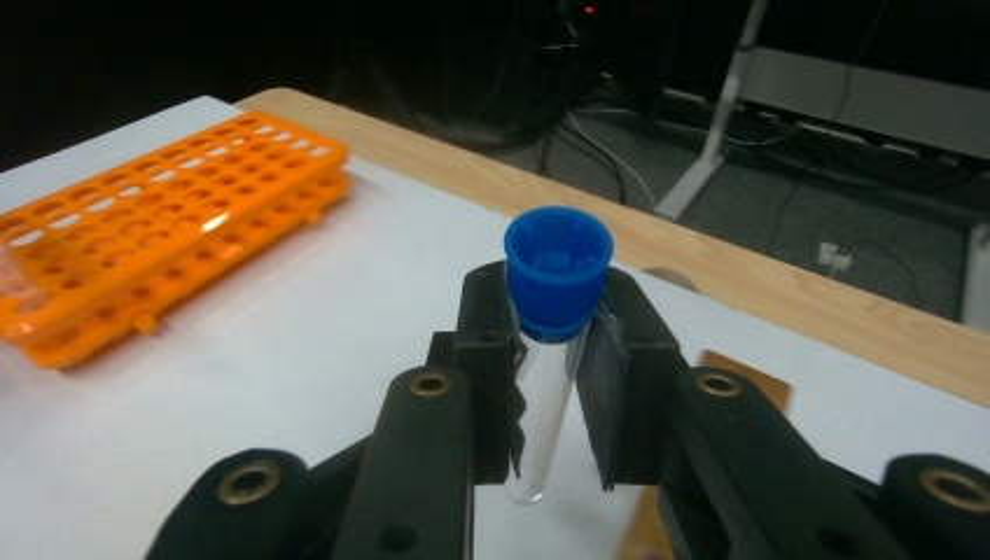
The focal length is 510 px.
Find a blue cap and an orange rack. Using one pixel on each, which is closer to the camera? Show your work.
Blue cap: at (559, 241), depth ~ 8.0 cm
Orange rack: at (115, 246), depth ~ 31.3 cm
Depths: 8.0 < 31.3
Closer: blue cap
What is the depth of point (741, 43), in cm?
137.0
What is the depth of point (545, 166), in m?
1.69
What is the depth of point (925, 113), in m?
1.27
